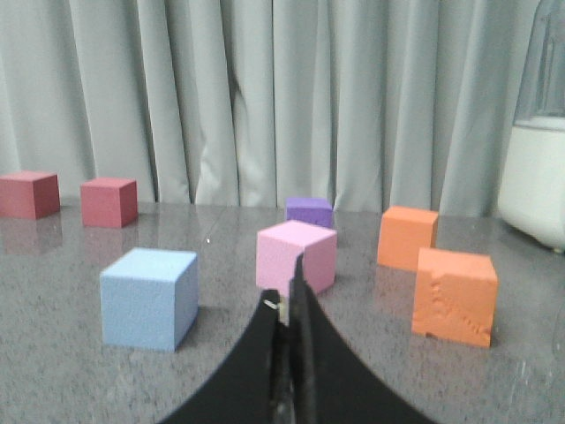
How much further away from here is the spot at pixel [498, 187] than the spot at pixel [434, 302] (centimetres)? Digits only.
41.2
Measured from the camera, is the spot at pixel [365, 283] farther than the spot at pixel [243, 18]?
no
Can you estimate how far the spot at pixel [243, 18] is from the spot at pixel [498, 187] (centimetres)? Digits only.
53.2
